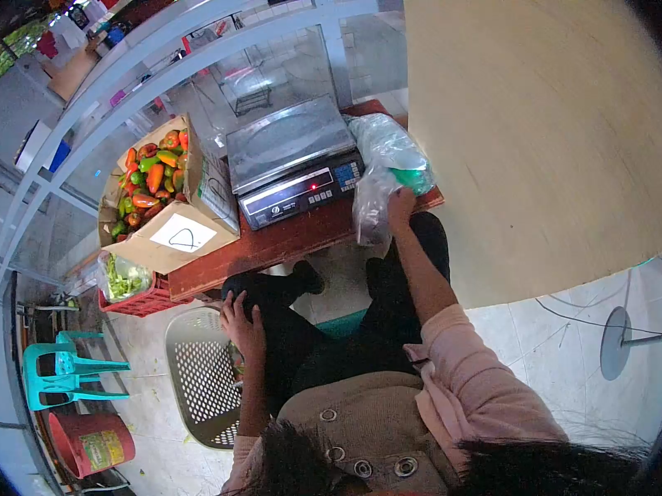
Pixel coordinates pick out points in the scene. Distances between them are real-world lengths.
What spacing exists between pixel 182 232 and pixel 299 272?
0.535m

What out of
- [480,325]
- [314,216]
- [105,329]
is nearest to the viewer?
[314,216]

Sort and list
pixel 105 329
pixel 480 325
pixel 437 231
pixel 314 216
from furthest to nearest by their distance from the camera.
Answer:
1. pixel 105 329
2. pixel 480 325
3. pixel 314 216
4. pixel 437 231

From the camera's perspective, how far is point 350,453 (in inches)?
7.51

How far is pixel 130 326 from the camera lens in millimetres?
1131

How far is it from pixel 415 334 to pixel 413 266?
0.131 meters

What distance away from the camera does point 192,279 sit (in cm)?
67.6

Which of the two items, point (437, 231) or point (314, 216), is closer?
point (437, 231)

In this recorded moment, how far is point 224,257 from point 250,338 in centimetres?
30.1

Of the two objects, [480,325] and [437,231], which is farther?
[480,325]

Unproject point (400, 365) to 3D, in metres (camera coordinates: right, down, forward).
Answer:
(0.124, 0.207, 0.402)

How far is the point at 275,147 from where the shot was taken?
637 millimetres

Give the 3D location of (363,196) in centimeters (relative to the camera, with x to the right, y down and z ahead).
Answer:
(7.4, -11.7, 57.3)

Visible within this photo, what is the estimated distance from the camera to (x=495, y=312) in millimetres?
901

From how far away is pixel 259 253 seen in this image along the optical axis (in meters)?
0.674

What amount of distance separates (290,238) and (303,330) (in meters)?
0.241

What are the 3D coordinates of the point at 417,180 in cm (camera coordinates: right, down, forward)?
(24.3, -18.8, 67.0)

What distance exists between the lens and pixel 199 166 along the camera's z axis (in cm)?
51.4

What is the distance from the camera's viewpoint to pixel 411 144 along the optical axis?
650 millimetres

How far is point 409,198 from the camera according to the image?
55.7 centimetres

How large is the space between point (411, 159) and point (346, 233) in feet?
0.898

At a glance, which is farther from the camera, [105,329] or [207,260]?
[105,329]

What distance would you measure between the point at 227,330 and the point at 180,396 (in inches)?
15.96
